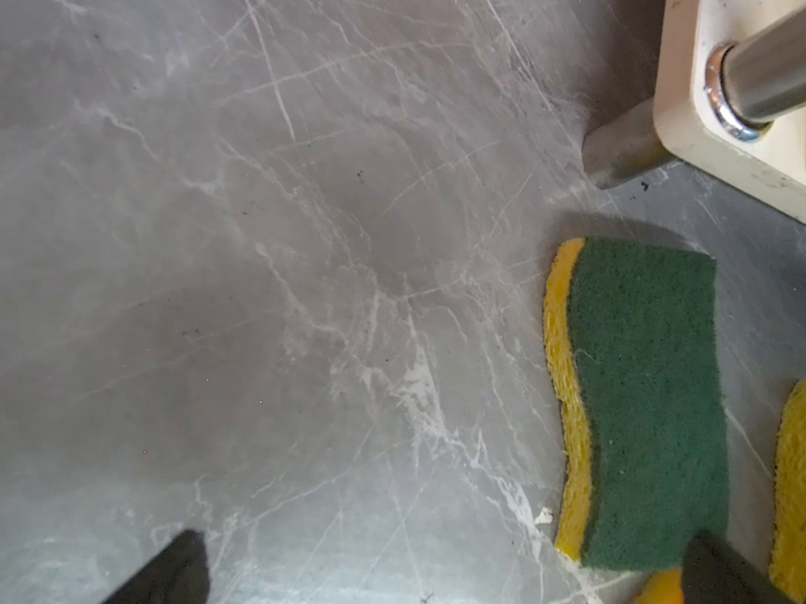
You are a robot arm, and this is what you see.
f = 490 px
Question: Should the end effector go left or right so it's aligned with the green sponge seen at 628,305?
1: left
2: right
Answer: 2

Question: Robot, how far forward along the gripper's axis is the green sponge seen at 628,305 from your fingertips?
1: 0.061 m
2: 0.100 m
Answer: 2

